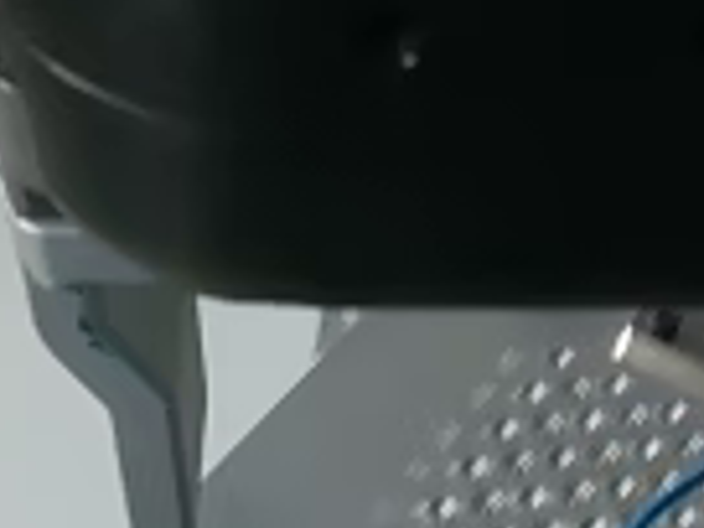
Query: What's the camera depth reading for the surface at (649,499)? (Unit: cm) Roughly is fine.
Result: 47
Query: From the surface at (427,468), how far is the surface at (509,515)? (Unit: cm) Roughly is fine.
Result: 3
Query: Find the distance between the surface at (313,349) and the camera. (Unit: cm) Roughly is fine.
Result: 53
Query: For this image, determine the depth of the surface at (69,463). (Unit: cm) Roughly is fine.
Result: 48
Query: If you measured straight from the surface at (411,520) to the surface at (649,499) with a ruler, what would you get? (Unit: cm) Roughly is fine.
Result: 7
Query: what is distance of the surface at (411,520) to the camera
(Unit: cm) Roughly is fine.
Result: 45
